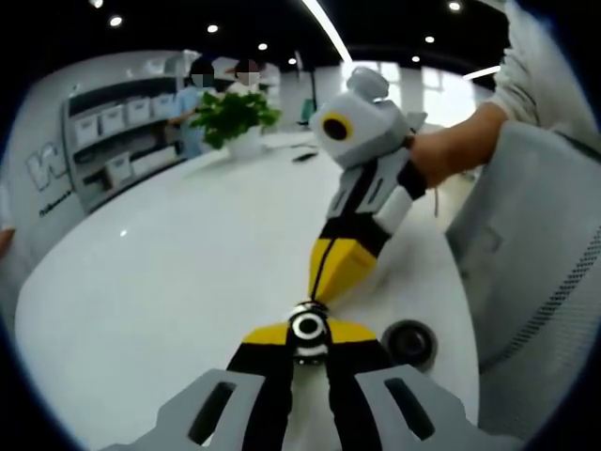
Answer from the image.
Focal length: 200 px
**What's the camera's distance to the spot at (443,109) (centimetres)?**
About 328.6 cm.

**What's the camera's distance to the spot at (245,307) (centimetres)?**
About 15.9 cm.

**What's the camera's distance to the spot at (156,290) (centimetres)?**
About 17.3 cm.

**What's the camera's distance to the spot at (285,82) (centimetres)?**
About 407.4 cm.

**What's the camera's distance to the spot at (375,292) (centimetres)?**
About 16.3 cm.

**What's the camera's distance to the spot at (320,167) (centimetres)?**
About 51.5 cm.

